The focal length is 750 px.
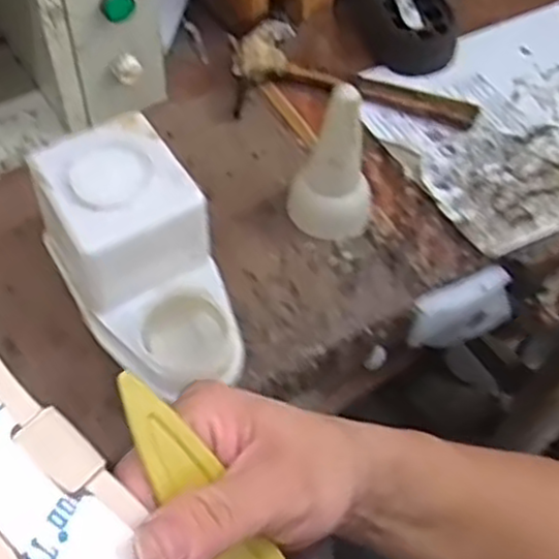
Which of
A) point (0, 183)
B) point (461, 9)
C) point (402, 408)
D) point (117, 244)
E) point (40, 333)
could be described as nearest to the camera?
point (117, 244)

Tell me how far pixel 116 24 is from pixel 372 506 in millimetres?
447

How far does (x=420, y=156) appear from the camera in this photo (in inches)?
27.57

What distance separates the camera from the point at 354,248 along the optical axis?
653 mm

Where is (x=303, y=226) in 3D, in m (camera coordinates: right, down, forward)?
(0.020, -0.046, 0.653)

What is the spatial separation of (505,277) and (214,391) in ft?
1.370

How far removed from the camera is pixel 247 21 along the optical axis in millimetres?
784

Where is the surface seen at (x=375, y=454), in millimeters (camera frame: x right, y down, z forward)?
(40, 73, 345)

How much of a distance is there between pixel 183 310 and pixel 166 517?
0.311 meters

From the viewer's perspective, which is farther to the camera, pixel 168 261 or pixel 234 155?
pixel 234 155

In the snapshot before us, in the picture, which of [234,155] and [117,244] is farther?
[234,155]

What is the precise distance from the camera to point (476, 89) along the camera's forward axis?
0.756m

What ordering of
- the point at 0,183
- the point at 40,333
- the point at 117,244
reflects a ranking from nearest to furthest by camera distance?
the point at 117,244, the point at 40,333, the point at 0,183

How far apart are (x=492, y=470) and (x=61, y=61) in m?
0.466

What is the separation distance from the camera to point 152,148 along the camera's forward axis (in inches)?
21.70

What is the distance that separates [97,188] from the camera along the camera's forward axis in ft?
1.717

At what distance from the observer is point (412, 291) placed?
2.085 feet

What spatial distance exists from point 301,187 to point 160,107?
18.8cm

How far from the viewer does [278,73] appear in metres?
0.741

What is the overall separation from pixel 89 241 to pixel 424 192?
315 millimetres

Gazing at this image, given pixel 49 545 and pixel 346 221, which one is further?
pixel 346 221

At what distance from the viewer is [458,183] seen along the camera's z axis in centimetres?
68.3

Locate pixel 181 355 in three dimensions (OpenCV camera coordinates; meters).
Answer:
(-0.072, 0.055, 0.557)
